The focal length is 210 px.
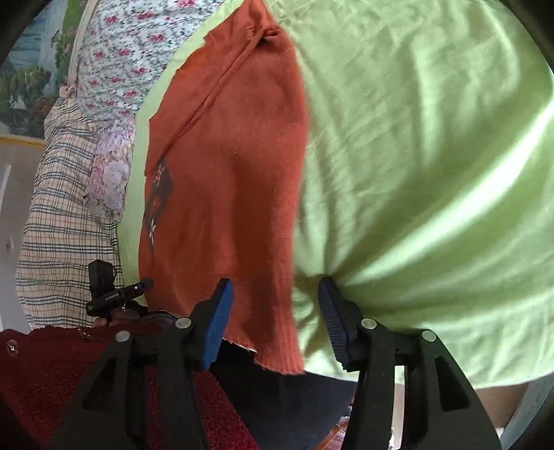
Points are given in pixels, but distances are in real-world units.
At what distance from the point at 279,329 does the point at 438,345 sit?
0.315 feet

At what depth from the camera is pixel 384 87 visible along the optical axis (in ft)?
0.296

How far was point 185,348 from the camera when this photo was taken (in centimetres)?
6.5

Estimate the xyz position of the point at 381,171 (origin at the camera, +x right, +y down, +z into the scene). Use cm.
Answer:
(5.1, -2.7, 9.1)

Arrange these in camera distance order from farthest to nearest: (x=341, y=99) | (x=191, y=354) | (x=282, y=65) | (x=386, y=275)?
(x=282, y=65)
(x=341, y=99)
(x=386, y=275)
(x=191, y=354)

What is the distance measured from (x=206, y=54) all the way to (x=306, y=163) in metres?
0.436

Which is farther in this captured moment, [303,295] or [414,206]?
[303,295]

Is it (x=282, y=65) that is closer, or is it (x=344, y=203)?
(x=344, y=203)

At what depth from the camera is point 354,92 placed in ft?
0.345

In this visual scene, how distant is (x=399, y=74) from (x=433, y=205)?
0.079m

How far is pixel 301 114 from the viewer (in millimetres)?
131

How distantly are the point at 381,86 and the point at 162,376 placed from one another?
16.7 centimetres

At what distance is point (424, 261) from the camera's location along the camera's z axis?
75 mm

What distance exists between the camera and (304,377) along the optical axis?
0.192 meters

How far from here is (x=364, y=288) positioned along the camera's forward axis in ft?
0.308

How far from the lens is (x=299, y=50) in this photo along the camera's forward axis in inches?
5.91

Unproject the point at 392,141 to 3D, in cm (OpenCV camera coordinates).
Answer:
(5.7, -4.2, 8.7)
